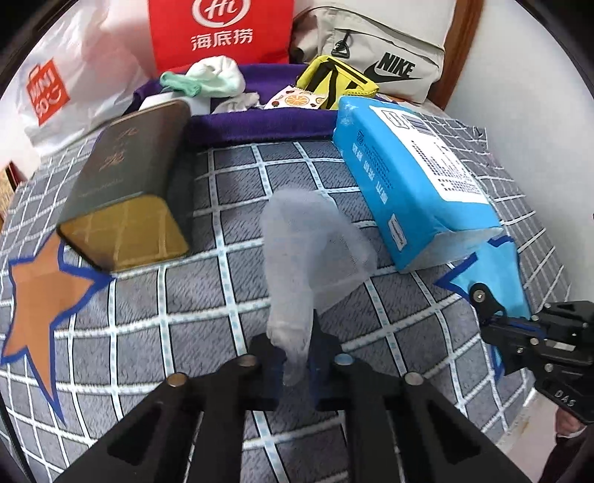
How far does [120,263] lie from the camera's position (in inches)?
4.78

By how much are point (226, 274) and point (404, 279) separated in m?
0.12

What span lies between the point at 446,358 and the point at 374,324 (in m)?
0.06

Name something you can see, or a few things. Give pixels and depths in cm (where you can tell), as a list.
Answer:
- mesh bag (307, 253)
- purple bin (259, 124): 18.1 cm

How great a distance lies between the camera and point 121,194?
82 mm

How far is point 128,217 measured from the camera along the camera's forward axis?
9.1cm

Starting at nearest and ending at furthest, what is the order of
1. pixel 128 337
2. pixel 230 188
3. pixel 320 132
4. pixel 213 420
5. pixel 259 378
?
1. pixel 213 420
2. pixel 259 378
3. pixel 128 337
4. pixel 230 188
5. pixel 320 132

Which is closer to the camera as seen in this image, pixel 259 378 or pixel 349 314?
pixel 259 378

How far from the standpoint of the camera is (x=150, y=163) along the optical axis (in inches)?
3.68

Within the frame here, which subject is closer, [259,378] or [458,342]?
[259,378]

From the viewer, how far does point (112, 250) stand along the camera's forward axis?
4.26 inches

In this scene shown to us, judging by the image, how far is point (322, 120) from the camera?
0.19 meters

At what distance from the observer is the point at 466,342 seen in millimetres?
125

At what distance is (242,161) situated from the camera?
0.18 meters

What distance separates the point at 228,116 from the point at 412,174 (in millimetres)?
158

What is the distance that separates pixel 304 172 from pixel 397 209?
0.292 feet

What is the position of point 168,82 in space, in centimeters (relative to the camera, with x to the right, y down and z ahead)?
(-12.8, -17.9, 15.4)

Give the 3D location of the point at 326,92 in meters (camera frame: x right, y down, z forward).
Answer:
(0.041, -0.210, 0.231)
